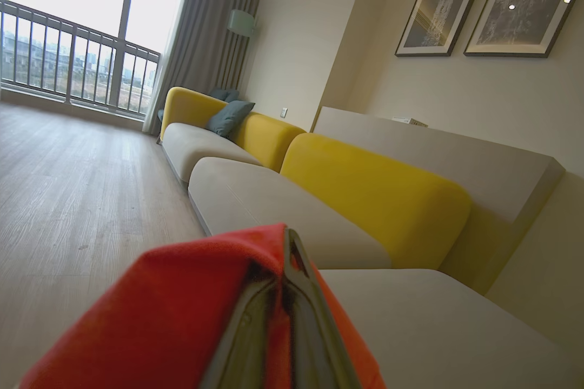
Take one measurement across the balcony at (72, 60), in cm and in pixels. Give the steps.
Physical size ≈ 88.9 cm
Endpoints: (62, 101), (81, 25)
Size in pixels = sqrt((81 - 62)^2 + (101 - 25)^2) = 78 px
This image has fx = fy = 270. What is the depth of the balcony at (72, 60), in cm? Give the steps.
Distance from the camera = focal length * physical size / size in pixels = 270 * 88.9 / 78 = 307.7 cm
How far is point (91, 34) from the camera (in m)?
2.995
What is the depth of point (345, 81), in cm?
225.9
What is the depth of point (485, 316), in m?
0.719
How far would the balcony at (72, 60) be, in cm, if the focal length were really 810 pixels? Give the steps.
Distance from the camera = focal length * physical size / size in pixels = 810 * 88.9 / 78 = 923.2 cm
